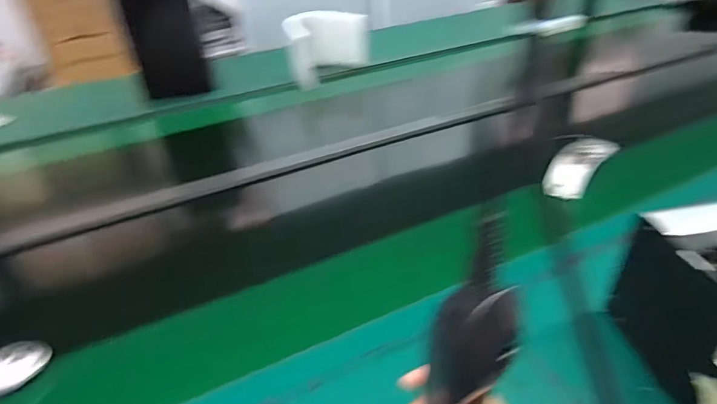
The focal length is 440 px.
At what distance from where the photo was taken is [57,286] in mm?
1324

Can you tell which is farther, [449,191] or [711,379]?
[449,191]

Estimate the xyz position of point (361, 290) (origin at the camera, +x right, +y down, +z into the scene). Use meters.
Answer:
(0.004, 0.116, 0.580)

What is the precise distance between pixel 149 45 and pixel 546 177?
3.201 ft

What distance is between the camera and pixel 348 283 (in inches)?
22.99

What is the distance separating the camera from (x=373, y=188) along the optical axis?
3.809ft

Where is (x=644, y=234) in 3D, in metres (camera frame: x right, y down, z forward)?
(0.273, 0.031, 0.422)

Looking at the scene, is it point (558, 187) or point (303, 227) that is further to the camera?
point (303, 227)

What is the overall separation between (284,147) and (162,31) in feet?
1.99

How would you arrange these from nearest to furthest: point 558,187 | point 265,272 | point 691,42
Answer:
point 558,187 → point 265,272 → point 691,42

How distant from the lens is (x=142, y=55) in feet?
3.64

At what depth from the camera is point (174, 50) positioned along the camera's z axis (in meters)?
1.14

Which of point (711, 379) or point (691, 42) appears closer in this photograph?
point (711, 379)

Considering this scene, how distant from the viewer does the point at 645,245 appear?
16.53 inches

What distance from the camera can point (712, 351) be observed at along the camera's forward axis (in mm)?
364

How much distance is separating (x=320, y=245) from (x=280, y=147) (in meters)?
0.54

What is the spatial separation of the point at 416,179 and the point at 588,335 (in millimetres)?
671

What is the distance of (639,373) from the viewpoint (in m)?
0.43

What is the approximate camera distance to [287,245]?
123.1 cm

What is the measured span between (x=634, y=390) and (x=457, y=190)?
0.66 meters

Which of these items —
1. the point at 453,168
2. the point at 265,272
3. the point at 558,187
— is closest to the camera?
the point at 558,187

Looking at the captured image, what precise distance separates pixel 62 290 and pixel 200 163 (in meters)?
0.65

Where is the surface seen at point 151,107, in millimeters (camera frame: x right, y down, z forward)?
(-553, -252, 1181)
